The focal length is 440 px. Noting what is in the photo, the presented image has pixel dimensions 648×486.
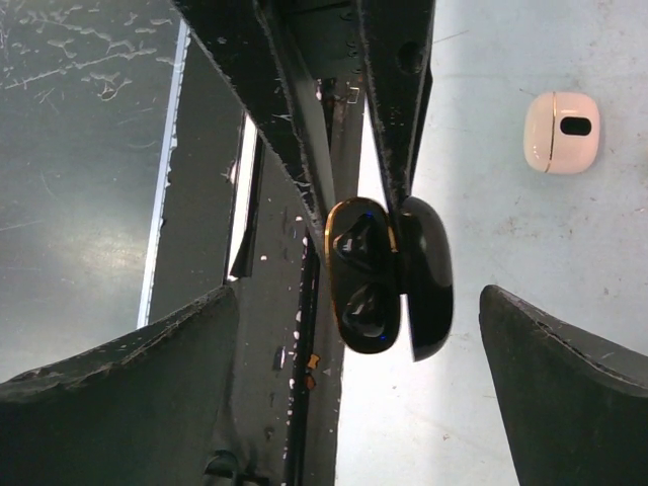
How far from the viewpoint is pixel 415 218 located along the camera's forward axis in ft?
0.437

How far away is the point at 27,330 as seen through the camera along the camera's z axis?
0.367 meters

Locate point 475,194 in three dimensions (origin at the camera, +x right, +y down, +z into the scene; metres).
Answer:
(0.105, -0.033, 0.294)

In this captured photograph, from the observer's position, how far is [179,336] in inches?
4.18

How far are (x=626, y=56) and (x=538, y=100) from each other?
0.248ft

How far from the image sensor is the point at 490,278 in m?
0.283

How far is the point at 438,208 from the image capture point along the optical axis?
0.299 m

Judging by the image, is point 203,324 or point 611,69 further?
point 611,69

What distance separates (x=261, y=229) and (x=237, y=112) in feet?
0.311

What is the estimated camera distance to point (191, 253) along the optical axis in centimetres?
33.7

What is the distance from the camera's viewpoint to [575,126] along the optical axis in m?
0.260

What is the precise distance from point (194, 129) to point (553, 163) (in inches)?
10.42

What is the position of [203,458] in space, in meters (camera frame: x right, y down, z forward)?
(-0.033, 0.058, 0.120)

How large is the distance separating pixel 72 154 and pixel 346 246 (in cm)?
33.5

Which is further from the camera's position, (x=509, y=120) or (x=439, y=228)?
(x=509, y=120)

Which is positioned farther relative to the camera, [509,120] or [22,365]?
[22,365]

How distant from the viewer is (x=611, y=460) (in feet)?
0.221

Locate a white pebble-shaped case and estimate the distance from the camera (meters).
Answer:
(561, 132), 0.262 meters
